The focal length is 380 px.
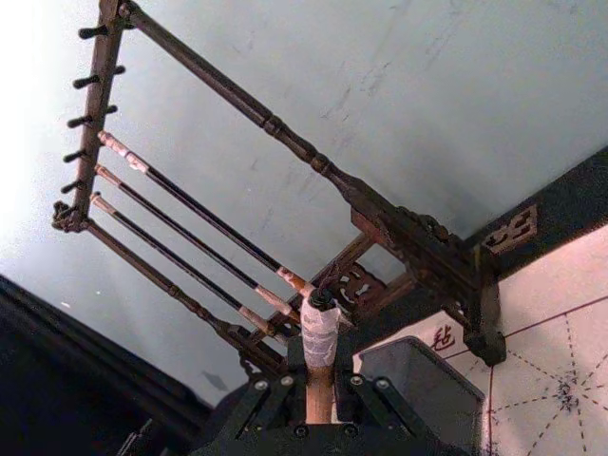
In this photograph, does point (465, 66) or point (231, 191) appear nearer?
point (465, 66)

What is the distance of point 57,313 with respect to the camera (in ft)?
3.161

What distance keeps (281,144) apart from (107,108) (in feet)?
0.545

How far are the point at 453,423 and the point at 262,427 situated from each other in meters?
0.131

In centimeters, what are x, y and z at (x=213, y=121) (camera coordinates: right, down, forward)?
(-9.7, -11.8, 41.2)

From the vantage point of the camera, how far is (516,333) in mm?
235

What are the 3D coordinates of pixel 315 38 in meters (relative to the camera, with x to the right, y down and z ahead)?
(0.012, -0.161, 0.316)

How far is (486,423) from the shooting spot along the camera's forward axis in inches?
8.29

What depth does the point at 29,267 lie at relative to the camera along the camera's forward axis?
0.873 meters

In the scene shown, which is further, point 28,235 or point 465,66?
point 28,235

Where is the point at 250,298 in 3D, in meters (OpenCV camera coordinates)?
(-0.081, 0.111, 0.590)

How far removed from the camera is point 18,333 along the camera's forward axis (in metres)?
0.915

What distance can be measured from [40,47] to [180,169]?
0.699 feet

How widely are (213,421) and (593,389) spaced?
84.4cm

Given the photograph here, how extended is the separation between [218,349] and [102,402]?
406 millimetres

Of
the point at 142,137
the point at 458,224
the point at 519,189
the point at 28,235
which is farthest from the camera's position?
the point at 28,235

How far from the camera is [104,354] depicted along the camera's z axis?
951 mm

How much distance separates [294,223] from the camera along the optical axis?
1.506 feet

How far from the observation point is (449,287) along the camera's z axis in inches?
9.91

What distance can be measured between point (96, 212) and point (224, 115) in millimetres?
316

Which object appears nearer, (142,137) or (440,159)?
(440,159)

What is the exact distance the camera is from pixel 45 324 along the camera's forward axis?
37.05 inches

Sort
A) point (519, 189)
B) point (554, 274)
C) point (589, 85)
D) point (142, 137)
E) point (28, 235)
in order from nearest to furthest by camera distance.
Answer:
point (554, 274)
point (589, 85)
point (519, 189)
point (142, 137)
point (28, 235)
